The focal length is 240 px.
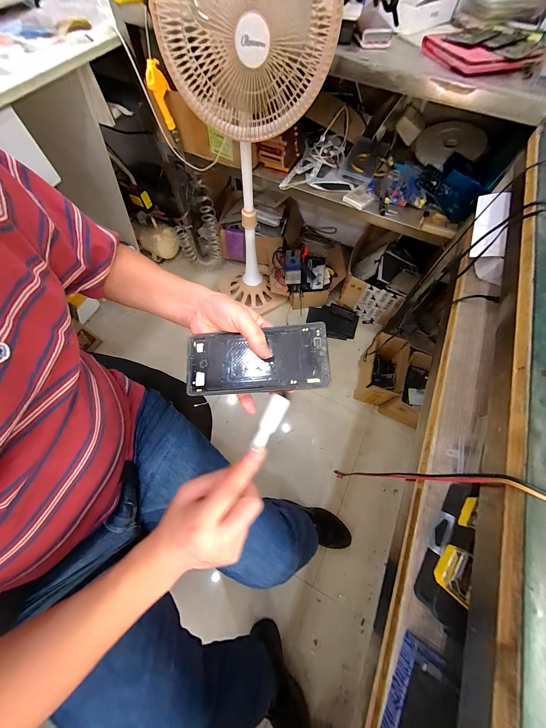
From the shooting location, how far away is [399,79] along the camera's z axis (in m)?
0.48

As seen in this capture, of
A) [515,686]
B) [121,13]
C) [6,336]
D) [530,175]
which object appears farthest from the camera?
[121,13]

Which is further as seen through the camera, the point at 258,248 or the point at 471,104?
the point at 258,248

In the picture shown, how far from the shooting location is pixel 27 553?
26.2 centimetres

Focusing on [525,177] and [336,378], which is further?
[336,378]

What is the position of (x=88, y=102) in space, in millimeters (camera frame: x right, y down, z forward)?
(-494, -700, 638)

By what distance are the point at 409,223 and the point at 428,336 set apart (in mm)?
605

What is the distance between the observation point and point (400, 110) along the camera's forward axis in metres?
0.82

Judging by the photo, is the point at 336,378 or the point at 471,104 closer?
the point at 471,104

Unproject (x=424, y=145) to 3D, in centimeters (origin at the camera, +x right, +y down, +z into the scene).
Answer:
(51.8, -74.9, 81.6)

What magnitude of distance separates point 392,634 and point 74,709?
0.43 metres

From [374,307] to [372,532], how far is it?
0.89 meters

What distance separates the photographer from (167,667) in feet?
1.16

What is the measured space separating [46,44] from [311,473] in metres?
1.37

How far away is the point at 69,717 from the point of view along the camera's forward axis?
31.3 cm

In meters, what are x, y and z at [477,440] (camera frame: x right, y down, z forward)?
(0.291, 0.109, 0.340)

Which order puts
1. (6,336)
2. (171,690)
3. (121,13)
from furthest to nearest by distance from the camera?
(121,13) > (171,690) > (6,336)

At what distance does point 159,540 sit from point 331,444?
2.637 feet

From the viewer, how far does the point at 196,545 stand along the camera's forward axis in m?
0.21

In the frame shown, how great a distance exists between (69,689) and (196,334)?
1.113 feet

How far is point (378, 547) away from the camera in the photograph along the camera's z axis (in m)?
0.81

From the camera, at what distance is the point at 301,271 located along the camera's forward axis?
1.11 m

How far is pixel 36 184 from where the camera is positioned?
0.25 m
